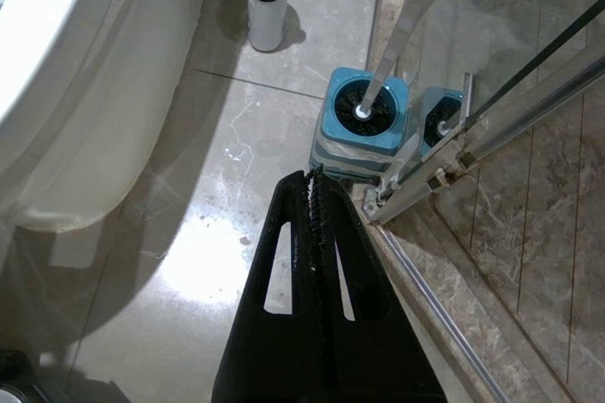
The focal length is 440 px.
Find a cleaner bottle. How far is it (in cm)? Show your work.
Location: (261, 23)
Endpoints: (248, 8), (286, 8)
Size in the image = 286 − 248 = 38 px
Physical size ≈ 5.5 cm
Depth = focal length × physical size ÷ size in the image = 440 × 5.5 ÷ 38 = 63.7 cm
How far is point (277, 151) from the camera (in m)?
0.67
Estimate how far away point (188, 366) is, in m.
0.59
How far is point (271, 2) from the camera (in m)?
0.60
